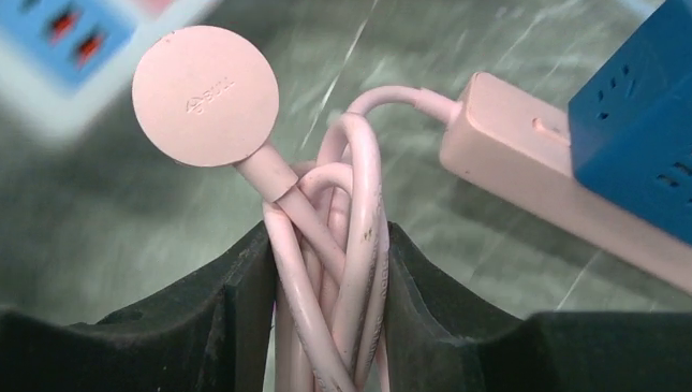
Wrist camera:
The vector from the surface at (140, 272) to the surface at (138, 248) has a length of 1 centimeter.
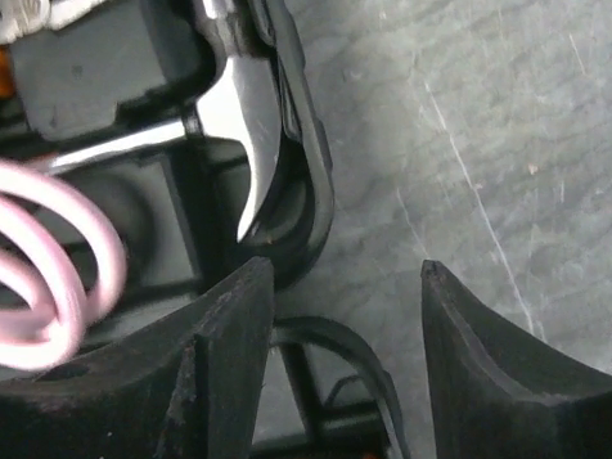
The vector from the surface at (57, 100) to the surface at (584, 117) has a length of 16 centimeters.
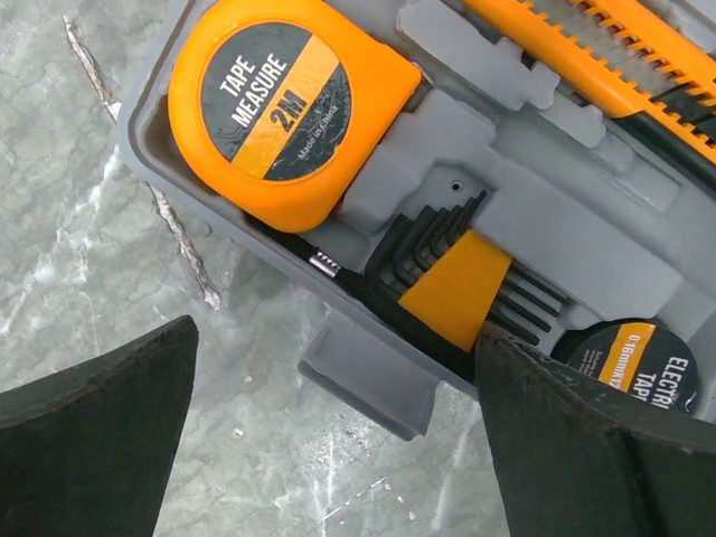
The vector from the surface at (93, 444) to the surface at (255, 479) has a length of 11 centimeters.
